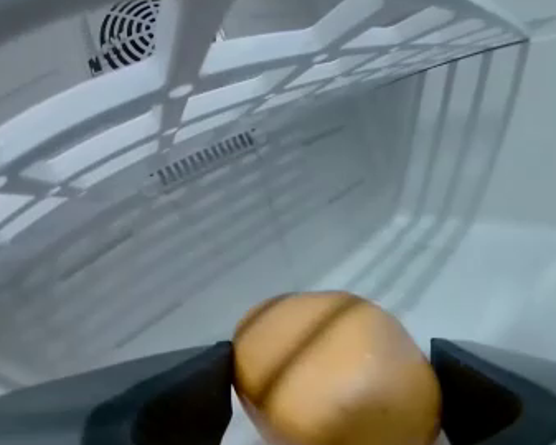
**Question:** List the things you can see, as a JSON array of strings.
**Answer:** ["rounded orange-brown object", "dark gripper fingers", "white slatted shelf", "round vent", "rectangular slotted vent", "white interior walls"]

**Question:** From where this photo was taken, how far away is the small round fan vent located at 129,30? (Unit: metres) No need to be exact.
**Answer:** 0.13

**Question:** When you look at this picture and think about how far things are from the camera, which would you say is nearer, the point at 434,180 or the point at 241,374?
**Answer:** point at 241,374

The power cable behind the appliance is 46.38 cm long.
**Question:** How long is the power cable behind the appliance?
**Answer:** The power cable is 46.38 cm long.

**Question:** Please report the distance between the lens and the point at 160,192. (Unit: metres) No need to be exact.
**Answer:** 0.17

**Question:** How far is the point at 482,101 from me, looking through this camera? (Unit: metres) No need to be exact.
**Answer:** 0.14

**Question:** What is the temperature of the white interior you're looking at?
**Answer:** I can't tell its temperature from a photo.

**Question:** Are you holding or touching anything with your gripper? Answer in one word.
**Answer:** Yes

